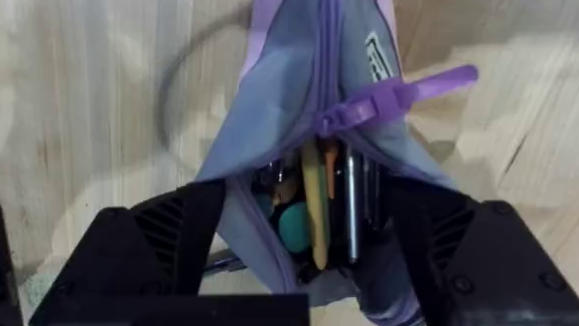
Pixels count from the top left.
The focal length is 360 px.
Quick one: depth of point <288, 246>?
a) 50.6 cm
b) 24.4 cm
b
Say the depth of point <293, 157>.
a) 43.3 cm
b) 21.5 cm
b
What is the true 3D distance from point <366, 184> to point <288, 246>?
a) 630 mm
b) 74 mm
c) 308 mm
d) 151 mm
b
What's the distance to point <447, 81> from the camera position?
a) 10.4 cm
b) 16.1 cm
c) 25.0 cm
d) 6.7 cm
b
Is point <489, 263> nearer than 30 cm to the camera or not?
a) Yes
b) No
a
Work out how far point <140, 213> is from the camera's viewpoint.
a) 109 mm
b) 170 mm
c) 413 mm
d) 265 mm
b
